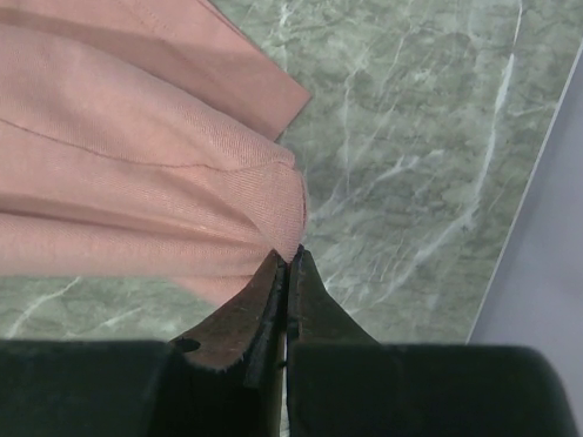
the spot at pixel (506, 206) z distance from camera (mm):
279
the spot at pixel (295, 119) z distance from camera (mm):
243
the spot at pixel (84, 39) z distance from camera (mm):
214
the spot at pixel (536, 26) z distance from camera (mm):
249
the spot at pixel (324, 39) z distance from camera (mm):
234
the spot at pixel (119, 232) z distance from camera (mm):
222
